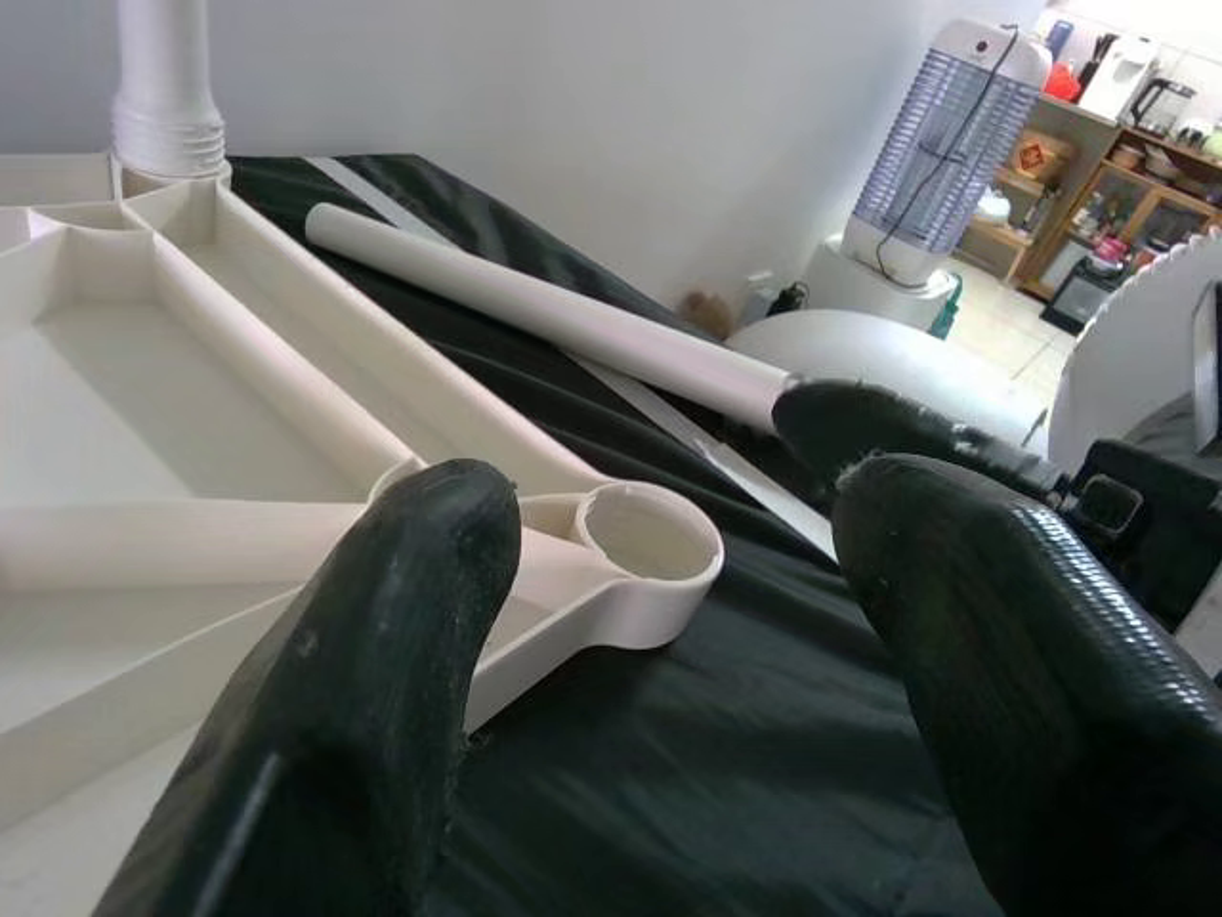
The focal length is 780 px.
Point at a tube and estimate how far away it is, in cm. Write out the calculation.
Position in the image: (707, 373)
Endpoints: (536, 335), (555, 287)
Span in pixels = sqrt((555 - 536)^2 + (335 - 287)^2) = 52 px
True span ≈ 2.6 cm
Depth = focal length * true span / span in pixels = 780 * 2.6 / 52 = 39.0 cm
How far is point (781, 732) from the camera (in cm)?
24.7
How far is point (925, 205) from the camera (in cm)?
115.2
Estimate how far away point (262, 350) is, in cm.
28.3
